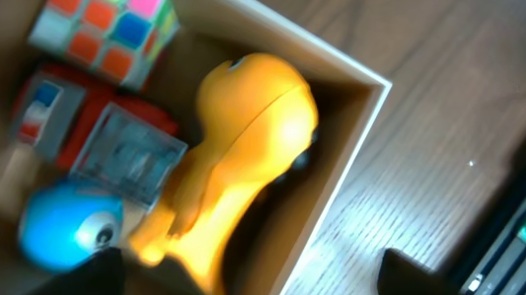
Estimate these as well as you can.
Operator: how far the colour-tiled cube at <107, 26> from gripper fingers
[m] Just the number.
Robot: 0.149
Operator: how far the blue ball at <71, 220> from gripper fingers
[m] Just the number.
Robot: 0.133
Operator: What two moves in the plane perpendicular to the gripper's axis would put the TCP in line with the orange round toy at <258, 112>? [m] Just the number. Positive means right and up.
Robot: [0.006, 0.021]
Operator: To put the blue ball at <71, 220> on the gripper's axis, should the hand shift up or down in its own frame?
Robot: down
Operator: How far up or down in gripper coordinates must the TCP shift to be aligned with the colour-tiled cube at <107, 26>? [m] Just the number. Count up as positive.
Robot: 0.057
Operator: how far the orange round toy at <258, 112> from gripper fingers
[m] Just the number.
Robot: 0.079
